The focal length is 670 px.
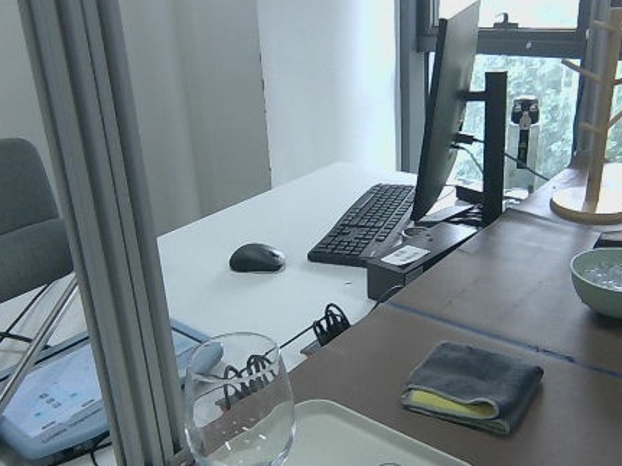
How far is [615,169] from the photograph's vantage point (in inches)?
55.18

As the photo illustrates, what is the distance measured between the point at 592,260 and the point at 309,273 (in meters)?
0.530

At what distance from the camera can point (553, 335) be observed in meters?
0.812

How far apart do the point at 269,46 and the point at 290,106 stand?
0.242 meters

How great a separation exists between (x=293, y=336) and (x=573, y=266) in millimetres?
427

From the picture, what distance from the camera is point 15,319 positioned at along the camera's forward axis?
1093 millimetres

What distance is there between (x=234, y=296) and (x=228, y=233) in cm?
30.2

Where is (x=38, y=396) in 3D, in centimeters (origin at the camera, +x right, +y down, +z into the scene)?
(-33.4, 20.1, 83.9)

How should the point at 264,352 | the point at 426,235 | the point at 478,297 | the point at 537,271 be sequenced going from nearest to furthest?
the point at 264,352 < the point at 478,297 < the point at 537,271 < the point at 426,235

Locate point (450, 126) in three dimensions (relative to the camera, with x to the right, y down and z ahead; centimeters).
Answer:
(25.0, -19.1, 119.6)

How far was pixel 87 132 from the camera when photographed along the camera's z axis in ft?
1.645

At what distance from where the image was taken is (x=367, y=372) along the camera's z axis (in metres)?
0.768

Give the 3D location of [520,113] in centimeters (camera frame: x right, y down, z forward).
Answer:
(45.0, -25.8, 143.2)

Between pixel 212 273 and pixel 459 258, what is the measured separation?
1.587ft

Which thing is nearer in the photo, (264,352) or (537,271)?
(264,352)

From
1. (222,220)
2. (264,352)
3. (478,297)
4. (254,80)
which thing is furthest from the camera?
(254,80)

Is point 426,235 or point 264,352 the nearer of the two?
point 264,352

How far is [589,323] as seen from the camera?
83.1 cm

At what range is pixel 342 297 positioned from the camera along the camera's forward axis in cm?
115.2

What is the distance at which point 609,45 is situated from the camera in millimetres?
1105

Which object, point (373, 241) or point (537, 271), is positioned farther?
point (373, 241)

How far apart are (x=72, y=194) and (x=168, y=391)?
203 millimetres

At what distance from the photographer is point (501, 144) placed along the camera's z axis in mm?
1267
